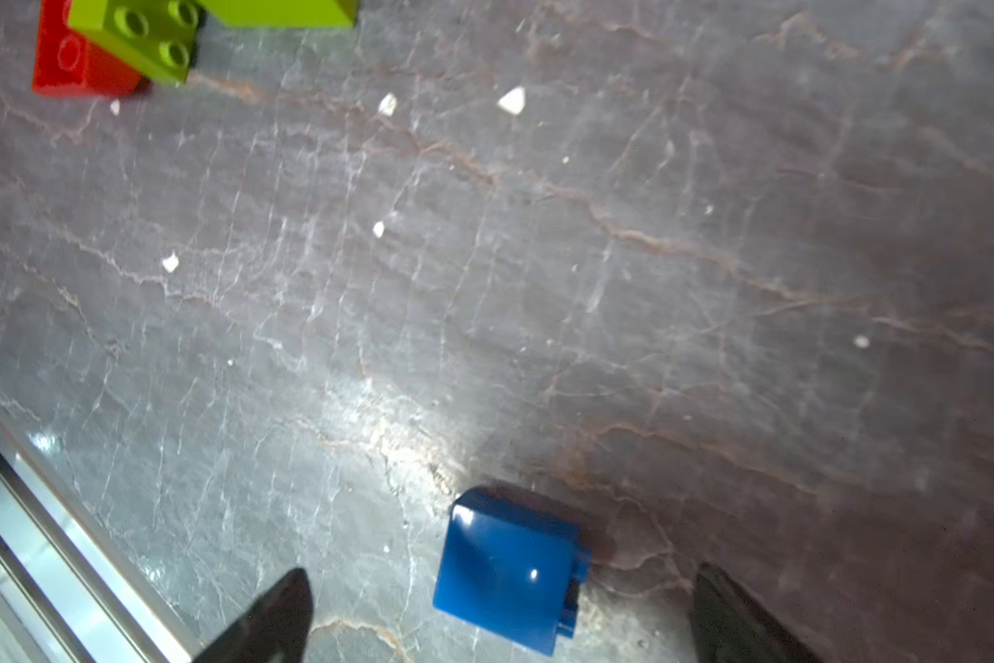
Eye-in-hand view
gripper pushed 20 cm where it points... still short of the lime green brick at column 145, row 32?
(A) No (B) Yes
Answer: A
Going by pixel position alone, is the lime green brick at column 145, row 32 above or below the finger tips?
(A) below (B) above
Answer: B
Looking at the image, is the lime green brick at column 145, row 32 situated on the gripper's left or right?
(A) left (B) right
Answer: A
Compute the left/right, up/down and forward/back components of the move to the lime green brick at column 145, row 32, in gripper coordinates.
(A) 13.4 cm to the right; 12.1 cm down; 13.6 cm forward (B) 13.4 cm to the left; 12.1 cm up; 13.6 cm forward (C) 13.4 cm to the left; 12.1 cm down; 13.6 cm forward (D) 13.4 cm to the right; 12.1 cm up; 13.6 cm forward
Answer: B
